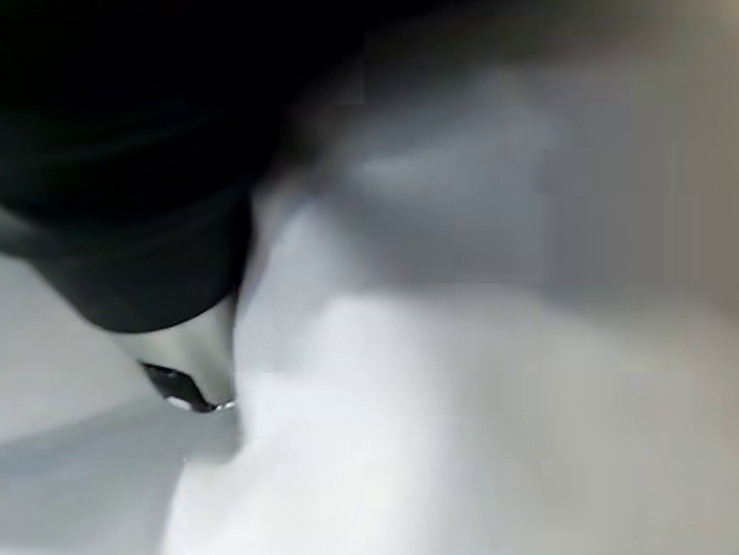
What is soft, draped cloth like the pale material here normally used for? Cloth like this is normally used for covering things or making items such as clothes and bedding.
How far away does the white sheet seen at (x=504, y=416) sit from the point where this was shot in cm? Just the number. 9.7
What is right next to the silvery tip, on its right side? Pale, cloth-like material
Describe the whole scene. The image is a blurry close-up with a dark, rounded object that tapers to a silvery tip coming in from the upper left. Pale white and grey material that looks like cloth fills much of the rest of the view. The lighting is brightest near the bottom and the details are hard to make out.
